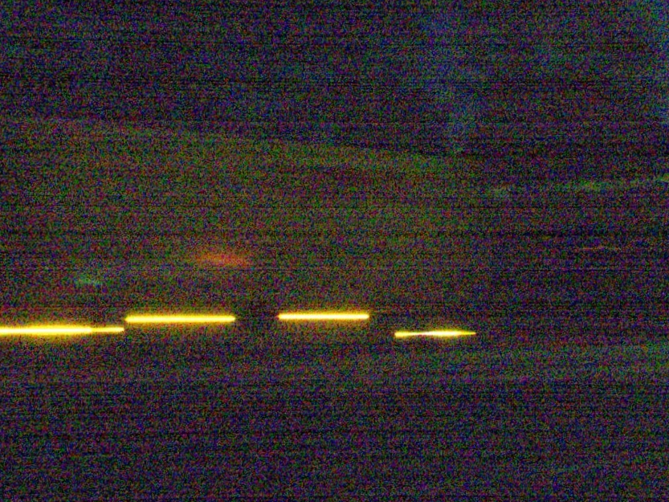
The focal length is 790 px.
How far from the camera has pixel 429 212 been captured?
50.5 ft

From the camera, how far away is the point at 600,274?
4916cm

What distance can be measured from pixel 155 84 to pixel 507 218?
8.78 meters

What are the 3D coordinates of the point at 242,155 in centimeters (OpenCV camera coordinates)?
(-153, -158, 1398)

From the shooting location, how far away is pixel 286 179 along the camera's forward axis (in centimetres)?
1427

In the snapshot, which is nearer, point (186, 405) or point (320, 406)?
point (186, 405)

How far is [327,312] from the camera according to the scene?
49.1 feet

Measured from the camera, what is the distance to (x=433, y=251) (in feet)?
50.6

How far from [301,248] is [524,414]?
7.76 m

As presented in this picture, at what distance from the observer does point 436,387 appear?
6.64 metres

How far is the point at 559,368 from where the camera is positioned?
23.3 ft

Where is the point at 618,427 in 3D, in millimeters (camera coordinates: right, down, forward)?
(2511, 1498, 6707)

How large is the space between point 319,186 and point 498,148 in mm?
20061

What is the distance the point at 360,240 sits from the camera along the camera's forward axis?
14.8m

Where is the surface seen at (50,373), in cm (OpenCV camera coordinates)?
(-183, 77, 542)

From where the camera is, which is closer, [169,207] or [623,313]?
[169,207]

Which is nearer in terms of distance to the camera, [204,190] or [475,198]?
[204,190]

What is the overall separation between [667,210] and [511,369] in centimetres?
3110

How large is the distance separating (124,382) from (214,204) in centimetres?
834

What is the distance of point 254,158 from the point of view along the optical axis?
46.1ft

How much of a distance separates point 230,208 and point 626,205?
1026 inches

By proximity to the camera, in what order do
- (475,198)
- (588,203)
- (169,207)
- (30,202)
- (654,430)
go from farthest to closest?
(588,203), (475,198), (169,207), (30,202), (654,430)

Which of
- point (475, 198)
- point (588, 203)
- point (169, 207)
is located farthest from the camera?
point (588, 203)
